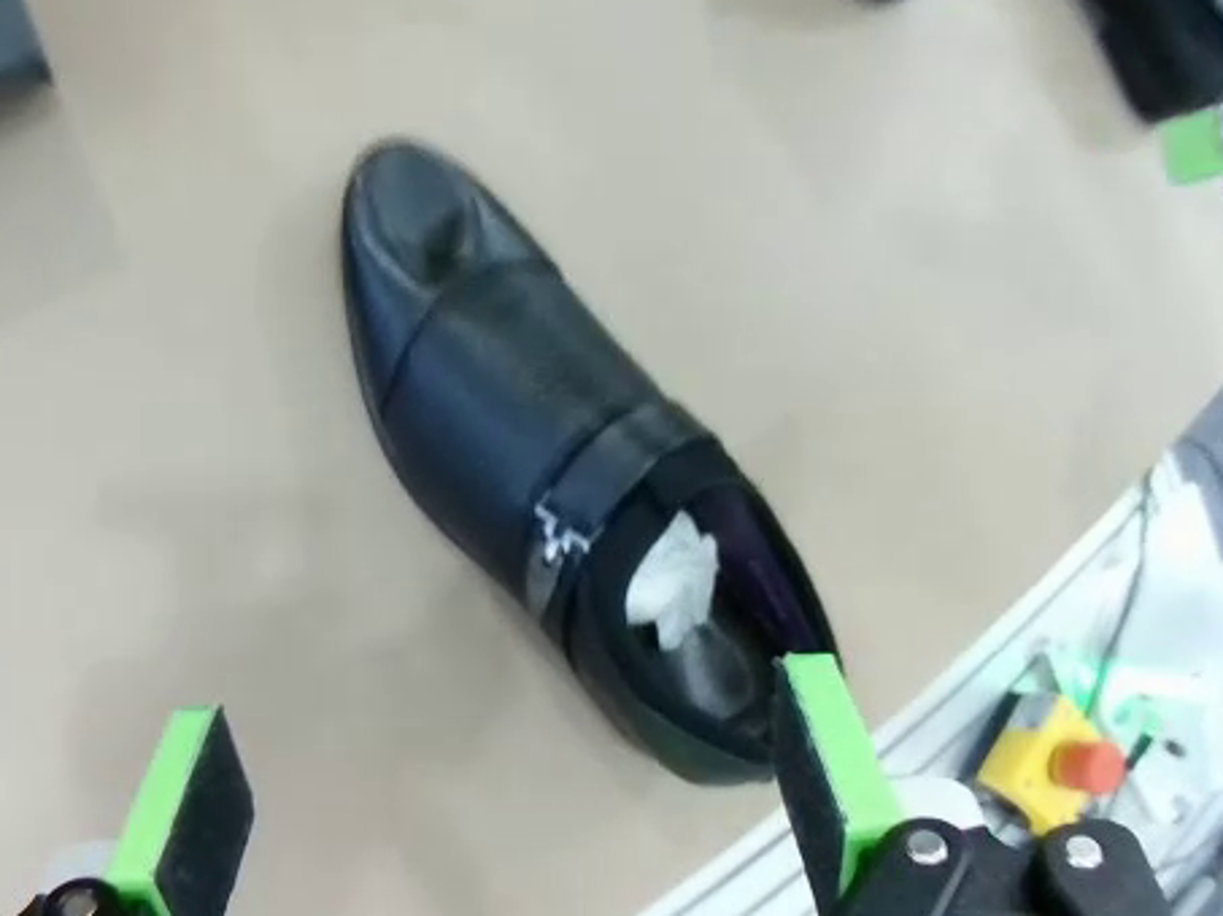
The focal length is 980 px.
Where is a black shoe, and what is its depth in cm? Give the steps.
Location: (530, 439)
Edges: (470, 554), (654, 387)
Size in pixels = sqrt((654 - 470)^2 + (554 - 387)^2) = 248 px
True size: about 8.9 cm
Distance from the camera = focal length * true size / size in pixels = 980 * 8.9 / 248 = 35.2 cm
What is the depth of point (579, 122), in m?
0.420
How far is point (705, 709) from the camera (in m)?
0.319
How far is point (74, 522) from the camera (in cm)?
34.0
